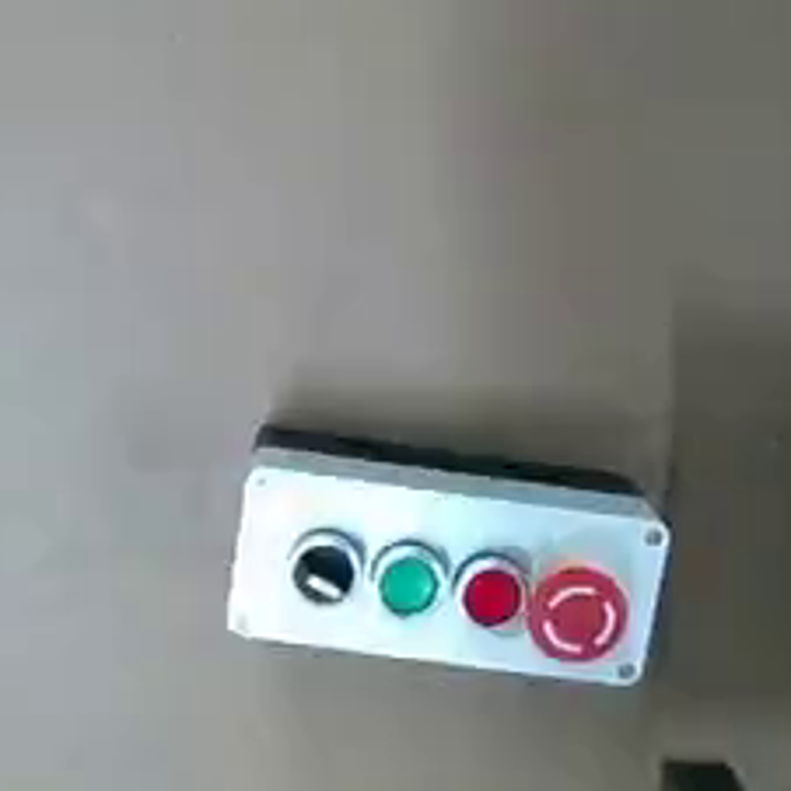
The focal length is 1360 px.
<question>Is the red button at (582,610) more than 6.5cm wide, edge to edge? Yes or no?</question>
<answer>No</answer>
<question>Where along the depth axis is the control box, counting from the camera? Answer in a sentence.</question>
<answer>Along the camera's viewing axis, the control box is 53.3cm out.</answer>
<question>what depth is the red button at (582,610) at
Answer in a sentence.</question>
<answer>In camera coordinates, the red button at (582,610) has a depth of 52.3cm.</answer>
<question>What is the direct line distance between the control box at (400,551) and the red button at (582,610)? Reply in plain English.</question>
<answer>Straight-line distance, the control box at (400,551) to the red button at (582,610): 7.4cm.</answer>
